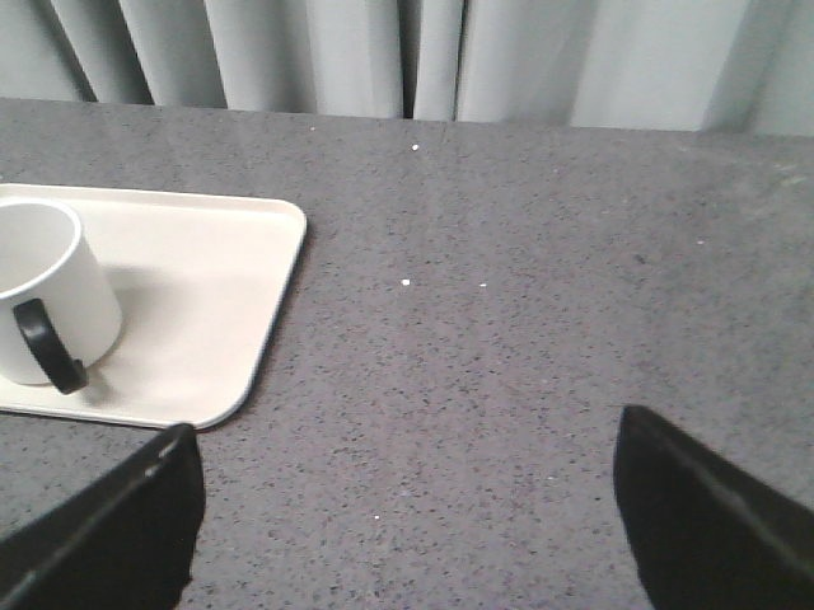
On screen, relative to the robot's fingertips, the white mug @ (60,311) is higher.
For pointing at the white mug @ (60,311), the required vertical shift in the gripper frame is down.
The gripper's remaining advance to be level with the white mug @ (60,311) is 10.0 in.
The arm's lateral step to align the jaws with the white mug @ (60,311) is 8.4 in left.
